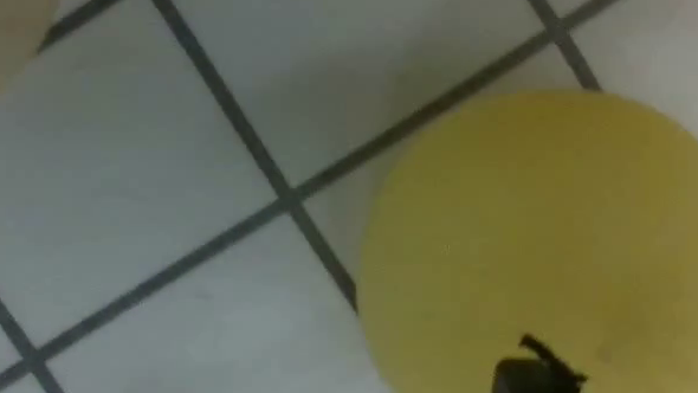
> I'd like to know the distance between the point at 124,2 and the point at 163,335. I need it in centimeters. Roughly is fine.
5 centimeters.
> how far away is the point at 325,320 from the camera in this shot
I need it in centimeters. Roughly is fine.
17 centimeters.
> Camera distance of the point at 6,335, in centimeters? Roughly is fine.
17 centimeters.
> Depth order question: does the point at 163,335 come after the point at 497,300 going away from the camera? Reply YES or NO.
YES.
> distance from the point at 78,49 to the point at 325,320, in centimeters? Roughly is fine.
6 centimeters.
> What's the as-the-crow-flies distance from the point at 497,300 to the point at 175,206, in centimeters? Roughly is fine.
5 centimeters.
